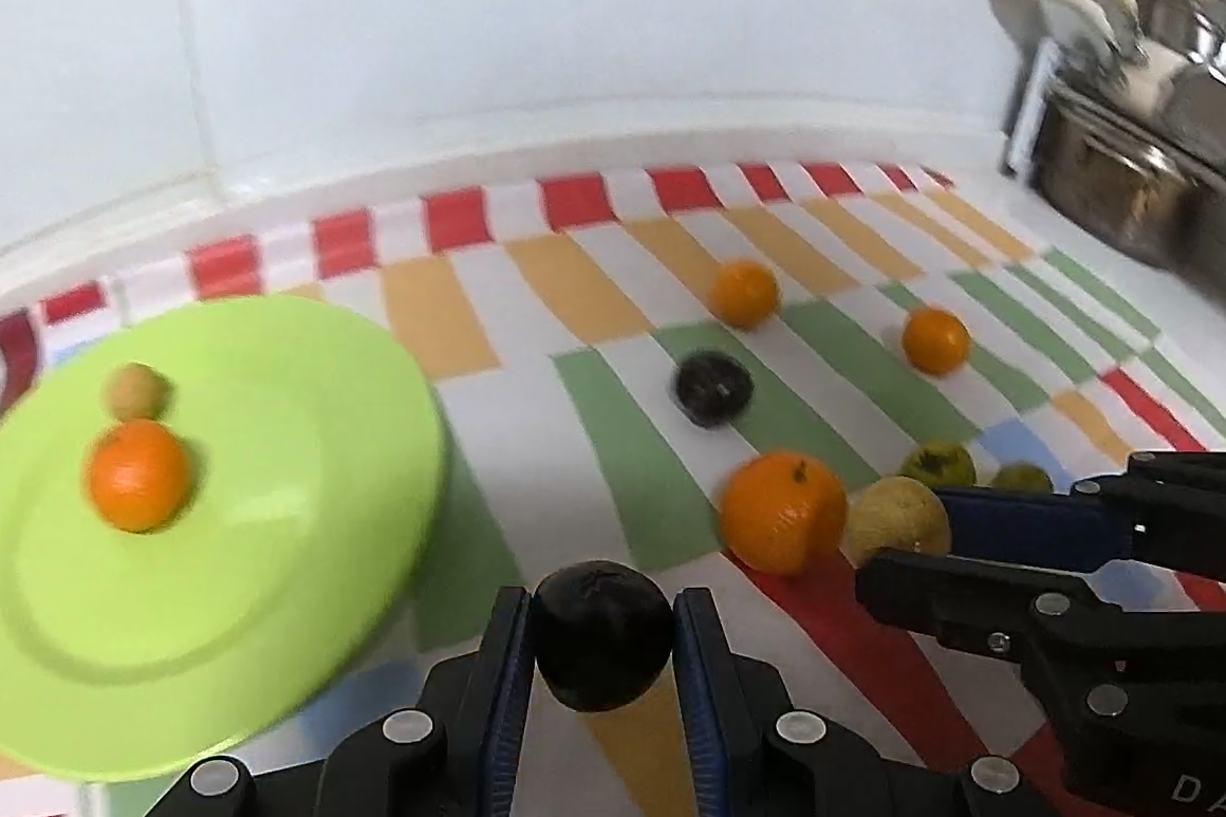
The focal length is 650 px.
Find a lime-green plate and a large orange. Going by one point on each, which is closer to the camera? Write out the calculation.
Lime-green plate: at (95, 650), depth ~ 15.1 cm
Large orange: at (782, 503), depth ~ 18.1 cm
Depths: 15.1 < 18.1
Closer to the camera: lime-green plate
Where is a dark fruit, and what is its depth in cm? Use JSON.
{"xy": [600, 621], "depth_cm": 11.1}
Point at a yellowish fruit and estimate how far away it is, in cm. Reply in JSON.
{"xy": [901, 513], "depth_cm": 14.2}
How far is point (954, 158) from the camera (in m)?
0.52
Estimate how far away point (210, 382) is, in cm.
24.0
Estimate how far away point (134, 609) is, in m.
0.16
